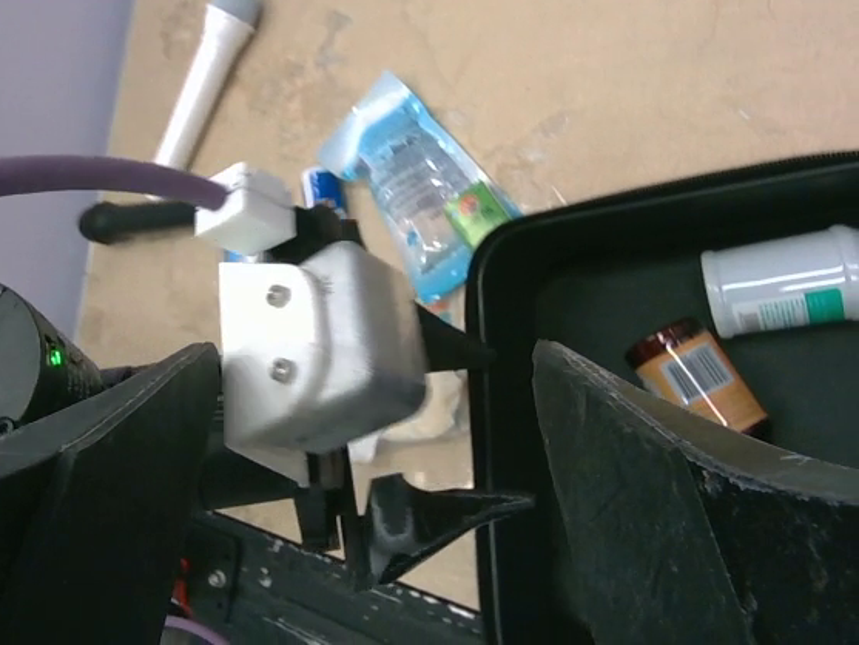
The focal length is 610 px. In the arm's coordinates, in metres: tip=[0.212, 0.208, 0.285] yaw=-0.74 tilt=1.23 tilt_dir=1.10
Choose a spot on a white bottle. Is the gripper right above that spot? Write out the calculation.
White bottle: pixel (799, 281)
Spot straight below the gripper: (372, 357)
Error right in the picture ~ 0.087 m
Error up in the picture ~ 0.052 m
Picture right, in the arm's axes = (cos(yaw), sin(yaw)) = (cos(-0.74), sin(-0.74)) = (0.738, -0.674)
Picture up, in the arm's axes = (-sin(yaw), cos(yaw)) = (0.674, 0.738)
Move = error right * picture right + error up * picture up = 0.087 * (0.738, -0.674) + 0.052 * (0.674, 0.738) = (0.099, -0.020) m
Target = tip + move = (0.212, 0.208) + (0.099, -0.020) = (0.311, 0.188) m
Distance to move = sqrt(0.099**2 + (-0.020)**2) = 0.101 m
Lined up (within 0.02 m)? 0.101 >= 0.02, so no
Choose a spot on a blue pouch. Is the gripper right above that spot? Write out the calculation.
Blue pouch: pixel (390, 144)
Spot straight below the gripper: (372, 357)
Error right in the picture ~ -0.154 m, after correcting for the viewing angle (in raw pixels, the point is right of the landing spot)
Error up in the picture ~ 0.203 m
Picture right, in the arm's axes = (cos(yaw), sin(yaw)) = (cos(-0.74), sin(-0.74)) = (0.738, -0.674)
Picture up, in the arm's axes = (-sin(yaw), cos(yaw)) = (0.674, 0.738)
Move = error right * picture right + error up * picture up = -0.154 * (0.738, -0.674) + 0.203 * (0.674, 0.738) = (0.023, 0.254) m
Target = tip + move = (0.212, 0.208) + (0.023, 0.254) = (0.235, 0.462) m
Distance to move = sqrt(0.023**2 + 0.254**2) = 0.255 m
Lined up (within 0.02 m)? 0.255 >= 0.02, so no
